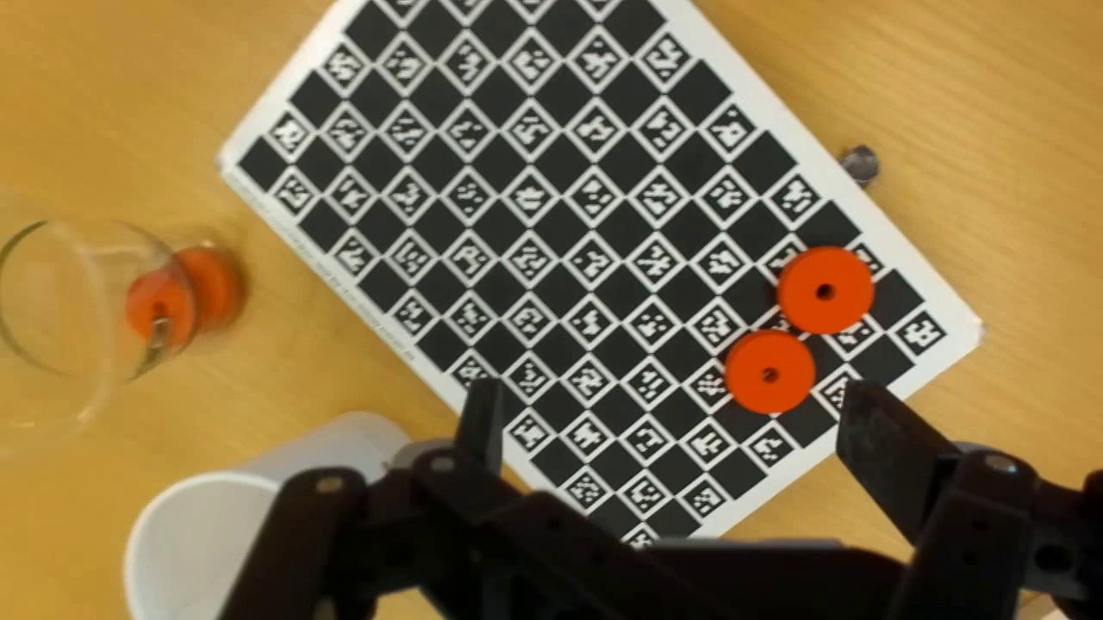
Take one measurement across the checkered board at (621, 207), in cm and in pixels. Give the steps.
Physical span ≈ 20.0 cm
Edges: (435, 390), (756, 76)
Span in pixels = sqrt((756 - 435)^2 + (390 - 76)^2) = 449 px
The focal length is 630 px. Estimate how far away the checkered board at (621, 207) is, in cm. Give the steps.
Distance = focal length * physical span / span in pixels = 630 * 20.0 / 449 = 28.1 cm
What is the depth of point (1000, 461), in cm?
11.5
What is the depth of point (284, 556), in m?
0.090
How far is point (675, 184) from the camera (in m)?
0.271
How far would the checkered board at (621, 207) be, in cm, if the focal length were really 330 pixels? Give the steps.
Distance = focal length * physical span / span in pixels = 330 * 20.0 / 449 = 14.7 cm
